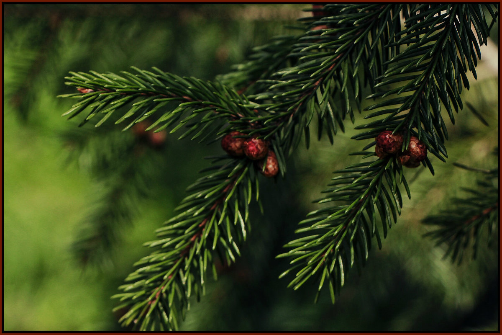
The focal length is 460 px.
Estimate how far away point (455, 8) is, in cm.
20.5
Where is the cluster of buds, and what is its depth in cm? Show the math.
Location: (251, 151)
Endpoints: (224, 135), (278, 168)
Apparent size = sqrt((278 - 224)^2 + (168 - 135)^2) = 63 px
Physical size: about 2.9 cm
Depth = focal length * physical size / apparent size = 460 * 2.9 / 63 = 21.2 cm
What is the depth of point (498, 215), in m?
0.265
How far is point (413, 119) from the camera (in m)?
0.198
